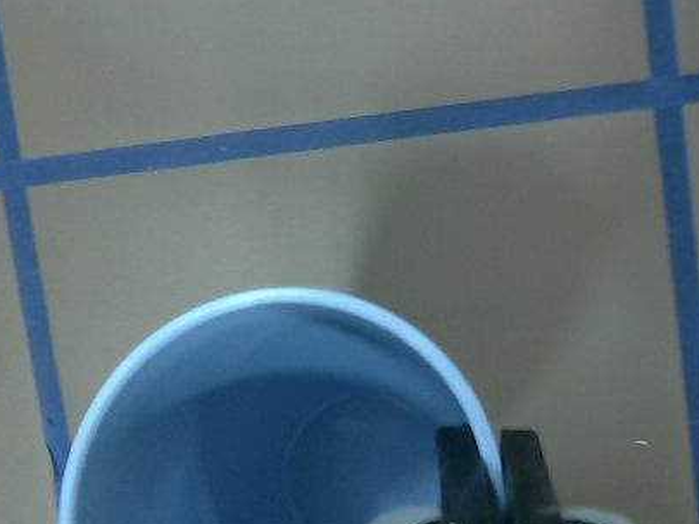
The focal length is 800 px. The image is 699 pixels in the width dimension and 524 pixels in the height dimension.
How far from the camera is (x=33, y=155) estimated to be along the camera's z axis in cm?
30.2

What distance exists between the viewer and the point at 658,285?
26.0 centimetres

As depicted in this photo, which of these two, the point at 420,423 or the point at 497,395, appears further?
the point at 497,395

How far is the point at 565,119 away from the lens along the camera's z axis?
0.266 meters

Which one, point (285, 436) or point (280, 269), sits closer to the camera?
point (285, 436)

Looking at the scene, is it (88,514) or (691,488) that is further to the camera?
(691,488)

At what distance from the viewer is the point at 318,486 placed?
0.242 m

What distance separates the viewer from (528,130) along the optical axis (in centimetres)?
26.8

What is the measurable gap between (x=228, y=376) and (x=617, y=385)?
138 millimetres

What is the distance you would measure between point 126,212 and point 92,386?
64mm

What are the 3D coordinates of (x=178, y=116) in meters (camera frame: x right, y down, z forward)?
(-0.060, -0.051, 0.291)

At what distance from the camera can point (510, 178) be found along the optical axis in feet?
0.883

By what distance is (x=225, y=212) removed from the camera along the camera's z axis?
287mm

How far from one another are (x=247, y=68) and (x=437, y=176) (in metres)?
0.077

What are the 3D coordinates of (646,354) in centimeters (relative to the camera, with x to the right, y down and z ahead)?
(10.0, 3.1, 26.1)

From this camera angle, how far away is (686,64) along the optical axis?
258 millimetres

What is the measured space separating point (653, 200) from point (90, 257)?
0.198 metres

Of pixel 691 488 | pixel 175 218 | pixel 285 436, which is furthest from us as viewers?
pixel 175 218

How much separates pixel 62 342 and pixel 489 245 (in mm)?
157

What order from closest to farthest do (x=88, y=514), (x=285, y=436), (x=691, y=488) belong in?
(x=88, y=514), (x=285, y=436), (x=691, y=488)

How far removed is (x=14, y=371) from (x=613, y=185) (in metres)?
0.224

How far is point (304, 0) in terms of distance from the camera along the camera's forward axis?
0.282 meters

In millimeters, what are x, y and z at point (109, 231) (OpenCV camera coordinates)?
(-85, -11, 295)
